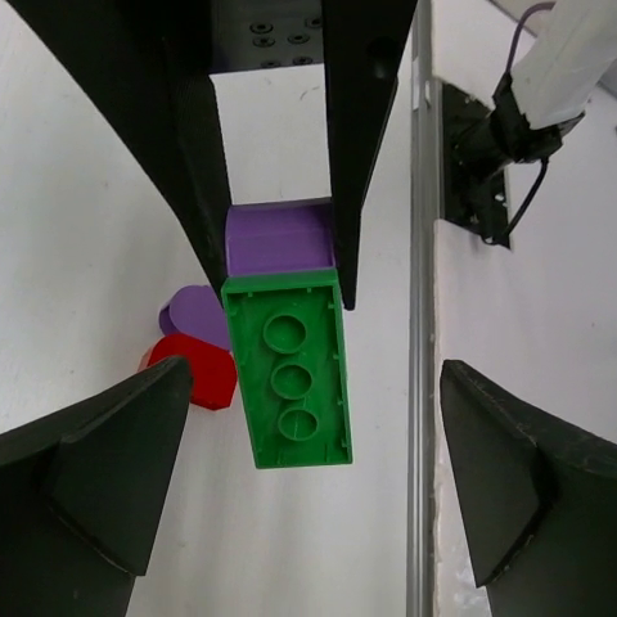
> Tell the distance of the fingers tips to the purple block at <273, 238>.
Roughly 40 millimeters
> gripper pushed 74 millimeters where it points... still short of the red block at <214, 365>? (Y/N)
Y
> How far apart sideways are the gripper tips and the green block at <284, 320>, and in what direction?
Left: 8 millimeters
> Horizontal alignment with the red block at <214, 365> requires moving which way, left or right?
Left
